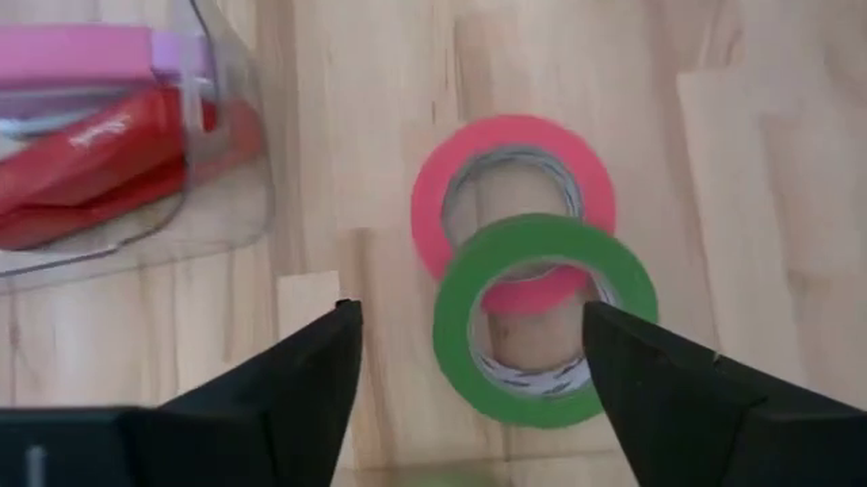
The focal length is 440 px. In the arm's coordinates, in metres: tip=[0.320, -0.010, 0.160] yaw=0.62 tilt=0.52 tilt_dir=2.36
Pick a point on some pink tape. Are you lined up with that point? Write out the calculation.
Pink tape: at (516, 296)
Going straight down, the gripper lands at: (480, 322)
Offset right in the image ≈ 0.021 m
Offset up in the image ≈ 0.014 m
Image right, in the arm's axes = (cos(yaw), sin(yaw)) = (cos(0.62), sin(0.62)) = (0.814, 0.581)
Image up, in the arm's axes = (-sin(yaw), cos(yaw)) = (-0.581, 0.814)
Move = offset right · image right + offset up · image up = 0.021 · (0.814, 0.581) + 0.014 · (-0.581, 0.814) = (0.009, 0.024) m
New position = tip + move = (0.320, -0.010) + (0.009, 0.024) = (0.329, 0.014) m
Distance to move = √(0.009² + 0.024²) = 0.026 m
Lined up (within 0.02 m)? 0.026 ≥ 0.02, so no
